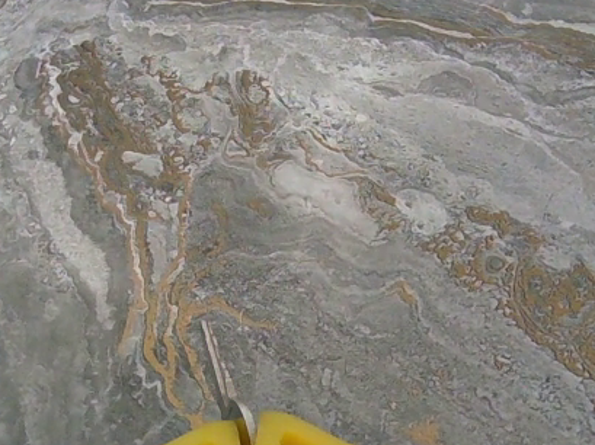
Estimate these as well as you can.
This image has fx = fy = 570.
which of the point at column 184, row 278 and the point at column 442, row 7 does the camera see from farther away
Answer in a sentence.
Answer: Comparing how far the point at column 184, row 278 and the point at column 442, row 7 are from the camera, the farther is the point at column 442, row 7.
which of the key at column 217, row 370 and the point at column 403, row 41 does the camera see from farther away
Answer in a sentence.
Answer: Comparing how far the key at column 217, row 370 and the point at column 403, row 41 are from the camera, the farther is the point at column 403, row 41.
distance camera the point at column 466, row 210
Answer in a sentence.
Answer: Judging by eye, the point at column 466, row 210 is 0.178m from the camera.
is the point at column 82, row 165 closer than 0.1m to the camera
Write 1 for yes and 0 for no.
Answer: 0
